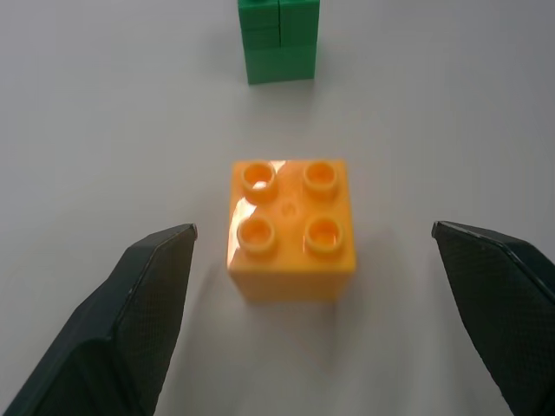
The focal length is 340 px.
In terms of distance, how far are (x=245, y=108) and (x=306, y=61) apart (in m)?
0.034

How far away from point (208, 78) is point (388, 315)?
0.419ft

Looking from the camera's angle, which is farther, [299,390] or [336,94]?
[336,94]

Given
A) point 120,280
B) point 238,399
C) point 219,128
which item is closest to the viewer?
point 120,280

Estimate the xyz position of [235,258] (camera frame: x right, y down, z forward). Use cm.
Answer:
(-1.1, 1.2, 8.6)

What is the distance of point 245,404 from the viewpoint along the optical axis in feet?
0.312

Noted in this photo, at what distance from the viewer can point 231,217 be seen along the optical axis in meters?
0.093

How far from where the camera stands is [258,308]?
0.354 ft

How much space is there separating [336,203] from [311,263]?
1.9cm

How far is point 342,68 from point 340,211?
9.3cm

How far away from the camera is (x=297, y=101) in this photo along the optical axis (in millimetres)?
149

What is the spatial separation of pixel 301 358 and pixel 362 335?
19mm

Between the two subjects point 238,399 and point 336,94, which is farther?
point 336,94

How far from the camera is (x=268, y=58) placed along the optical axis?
146 millimetres

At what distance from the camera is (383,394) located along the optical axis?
0.307 feet

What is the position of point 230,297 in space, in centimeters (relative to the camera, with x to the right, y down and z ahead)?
(-1.5, 2.8, 11.0)

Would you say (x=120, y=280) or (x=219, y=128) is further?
(x=219, y=128)

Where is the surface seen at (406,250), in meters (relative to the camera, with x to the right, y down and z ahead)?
(0.042, 0.013, 0.110)

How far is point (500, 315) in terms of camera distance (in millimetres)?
71

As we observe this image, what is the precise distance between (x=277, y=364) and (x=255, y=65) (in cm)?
12.0

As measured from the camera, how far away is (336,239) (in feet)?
0.289

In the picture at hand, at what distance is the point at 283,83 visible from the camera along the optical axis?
15.5 centimetres

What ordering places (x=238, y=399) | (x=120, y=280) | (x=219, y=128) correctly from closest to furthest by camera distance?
(x=120, y=280), (x=238, y=399), (x=219, y=128)
